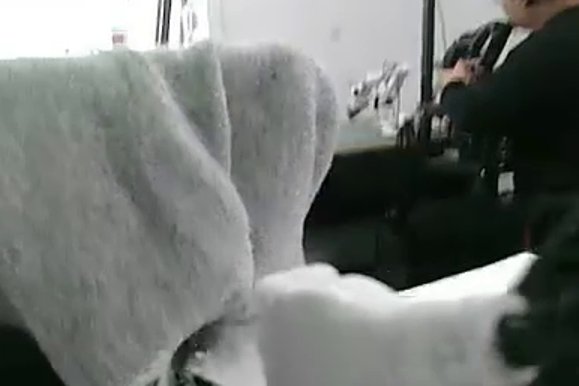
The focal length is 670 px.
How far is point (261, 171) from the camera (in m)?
0.427
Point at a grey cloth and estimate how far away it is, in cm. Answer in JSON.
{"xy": [101, 202], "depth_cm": 36.8}
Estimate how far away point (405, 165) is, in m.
2.183
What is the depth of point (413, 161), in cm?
217.1
